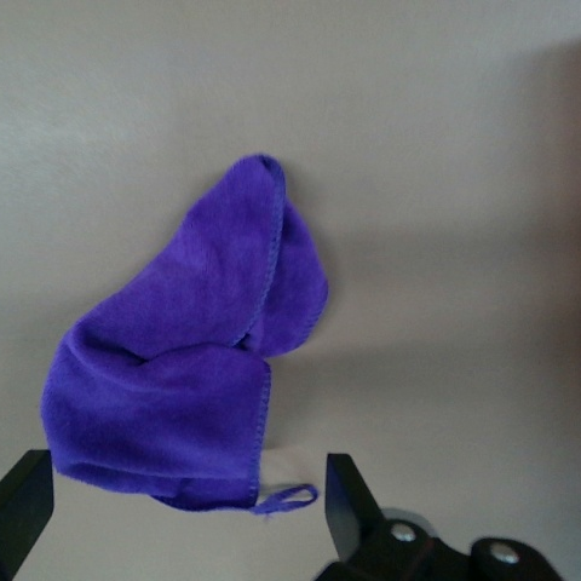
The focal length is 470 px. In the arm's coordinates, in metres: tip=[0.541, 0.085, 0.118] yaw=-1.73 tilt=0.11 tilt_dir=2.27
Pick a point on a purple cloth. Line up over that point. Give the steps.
Purple cloth: pixel (155, 398)
Spot straight below the gripper: (213, 377)
Error right in the image ≈ -0.027 m
Error up in the image ≈ -0.005 m
Image right, in the arm's axes = (cos(yaw), sin(yaw)) = (cos(-1.73), sin(-1.73)) = (-0.159, -0.987)
Image up, in the arm's axes = (-sin(yaw), cos(yaw)) = (0.987, -0.159)
Move = error right * image right + error up * image up = -0.027 * (-0.159, -0.987) + (-0.005) * (0.987, -0.159) = (-0.001, 0.027) m
Target = tip + move = (0.541, 0.085) + (-0.001, 0.027) = (0.540, 0.112) m
Length of the move = sqrt((-0.001)^2 + 0.027^2) = 0.027 m
Lined up before moving (within 0.02 m)? 0.027 >= 0.02, so no
